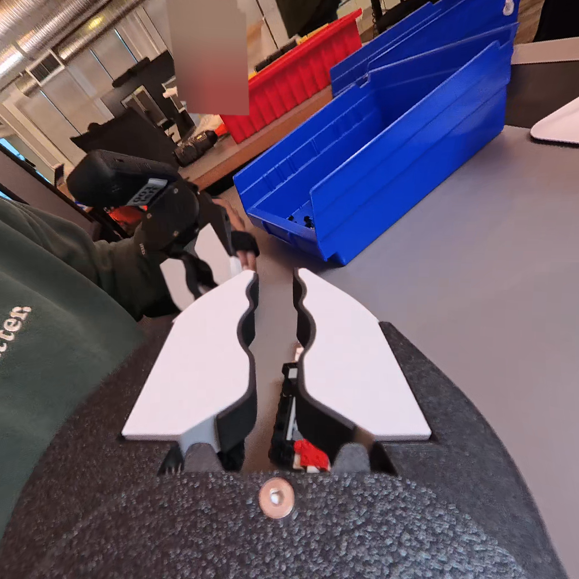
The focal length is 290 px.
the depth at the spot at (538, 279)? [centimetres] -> 22 cm
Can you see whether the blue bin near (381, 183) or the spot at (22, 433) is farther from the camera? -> the blue bin near (381, 183)
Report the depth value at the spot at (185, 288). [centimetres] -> 28 cm
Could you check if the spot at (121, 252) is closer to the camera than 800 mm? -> yes
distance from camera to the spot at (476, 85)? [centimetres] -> 31 cm
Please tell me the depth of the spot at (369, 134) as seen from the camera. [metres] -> 0.50 m
